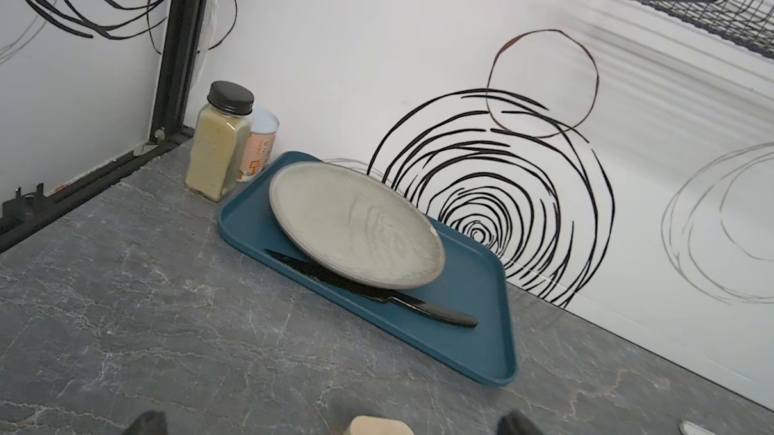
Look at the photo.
(1) If the tray @ (480, 352) marks the destination, how far should the jar @ (224, 122) travel left/right, up/down and forward/back as the camera sees it? In centimetres, please.
Solution: Right: 23.9 cm, down: 20.0 cm and back: 0.1 cm.
(2) Seen from the wrist camera, is moving the tray @ (480, 352) toward the plate @ (339, 213) a move to the right or to the left?
Solution: Left.
(3) Looking at this image, is the jar too wide for a gripper whose fingers open to 3 cm?
Solution: Yes.
(4) In the frame, which way do you look from the jar to find the plate @ (339, 213): down or up?
Solution: Down.
